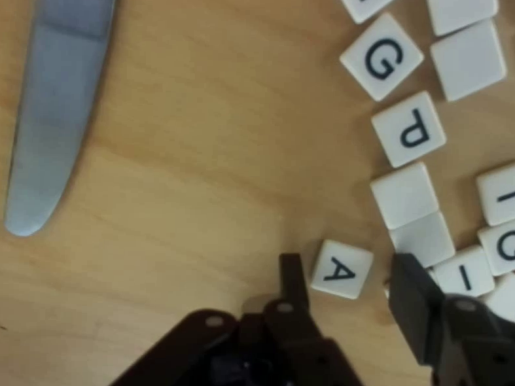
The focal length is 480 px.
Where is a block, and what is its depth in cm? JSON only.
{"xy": [383, 55], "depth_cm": 14.3}
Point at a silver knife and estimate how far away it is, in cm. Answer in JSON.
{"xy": [74, 9], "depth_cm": 14.0}
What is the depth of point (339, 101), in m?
0.152
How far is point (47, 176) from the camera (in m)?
0.159
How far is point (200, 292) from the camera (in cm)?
17.7
